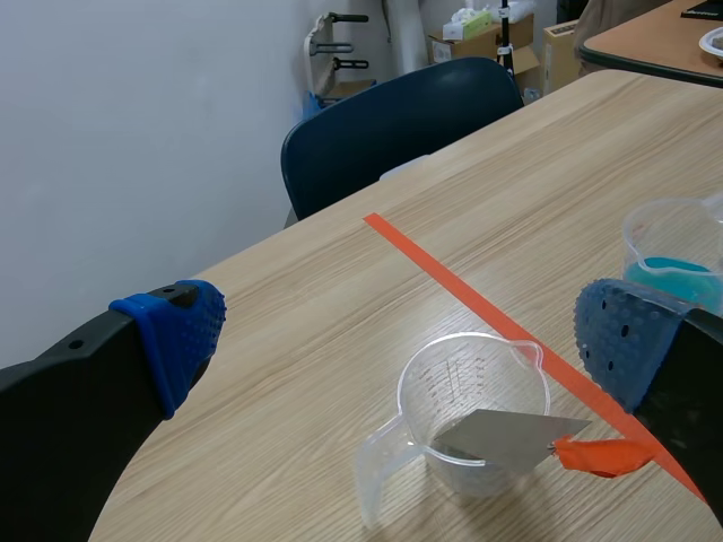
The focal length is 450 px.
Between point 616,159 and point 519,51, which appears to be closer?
point 616,159

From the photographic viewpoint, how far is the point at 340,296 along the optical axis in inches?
19.35

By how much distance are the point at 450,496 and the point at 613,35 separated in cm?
92.7

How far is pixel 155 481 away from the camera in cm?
37.4

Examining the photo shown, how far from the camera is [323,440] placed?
0.37m

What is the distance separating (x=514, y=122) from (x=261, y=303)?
482mm

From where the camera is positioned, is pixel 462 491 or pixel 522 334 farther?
pixel 522 334

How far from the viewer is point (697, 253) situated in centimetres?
38.1

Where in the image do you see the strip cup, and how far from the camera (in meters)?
[467,378], 0.336 meters

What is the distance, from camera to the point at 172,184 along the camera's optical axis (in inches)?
42.74

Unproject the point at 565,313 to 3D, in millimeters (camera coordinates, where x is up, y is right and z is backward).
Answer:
(-31, 186, -411)

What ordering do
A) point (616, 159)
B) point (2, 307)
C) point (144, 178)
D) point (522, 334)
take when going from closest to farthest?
point (522, 334)
point (616, 159)
point (2, 307)
point (144, 178)

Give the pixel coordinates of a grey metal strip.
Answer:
(505, 438)

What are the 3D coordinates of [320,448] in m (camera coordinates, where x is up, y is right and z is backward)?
(-0.139, -0.037, -0.365)

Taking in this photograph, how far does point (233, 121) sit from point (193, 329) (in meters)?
1.47

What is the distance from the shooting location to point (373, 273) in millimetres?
507

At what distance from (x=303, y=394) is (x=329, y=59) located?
7.933 feet

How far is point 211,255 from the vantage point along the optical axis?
1.23 meters

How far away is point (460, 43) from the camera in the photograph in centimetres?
205.3
